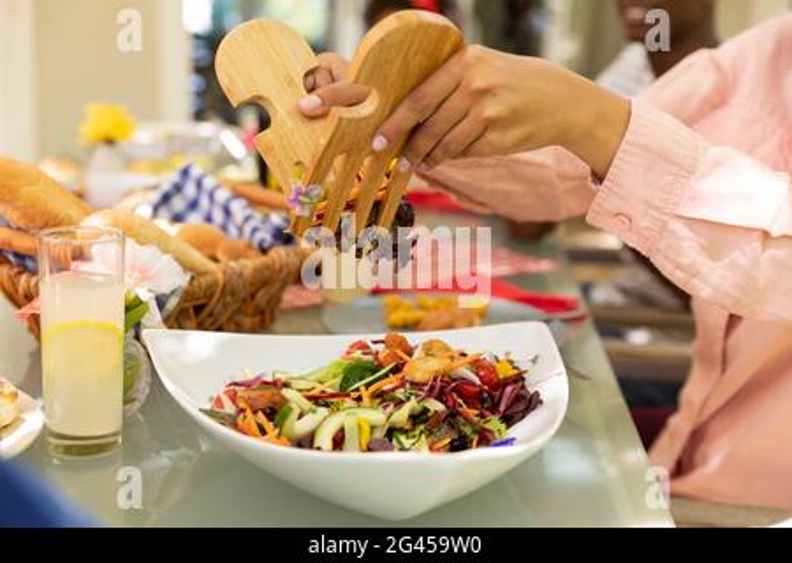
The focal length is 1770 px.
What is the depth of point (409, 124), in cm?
119.6
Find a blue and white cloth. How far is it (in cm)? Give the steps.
Location: (217, 210)
Edges: (161, 187), (293, 238)
Size in the image = √((293 − 161)² + (238 − 187)²) = 142 px
True size ≈ 13.8 cm
Distance = focal length × true size / size in the image = 1770 × 13.8 / 142 = 172.0 cm
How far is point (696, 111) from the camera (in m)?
1.671
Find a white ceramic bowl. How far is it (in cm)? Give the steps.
Location: (361, 470)
Edges: (168, 389), (551, 435)
Size in the image = √((551 − 168)² + (435 − 389)²) = 386 px
True size ≈ 24.9 cm
Distance = focal length × true size / size in the image = 1770 × 24.9 / 386 = 114.2 cm
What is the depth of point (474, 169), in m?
1.616
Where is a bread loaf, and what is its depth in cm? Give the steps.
Location: (152, 238)
Edges: (97, 212), (215, 268)
Size in the image = √((215 − 97)² + (268 − 212)²) = 131 px
True size ≈ 10.7 cm
Distance = focal length × true size / size in the image = 1770 × 10.7 / 131 = 144.6 cm
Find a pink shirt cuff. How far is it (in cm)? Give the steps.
Location: (646, 178)
Edges: (622, 240), (669, 116)
Size in the image = √((669 − 622)² + (240 − 116)²) = 133 px
True size ≈ 9.7 cm
Distance = focal length × true size / size in the image = 1770 × 9.7 / 133 = 129.1 cm
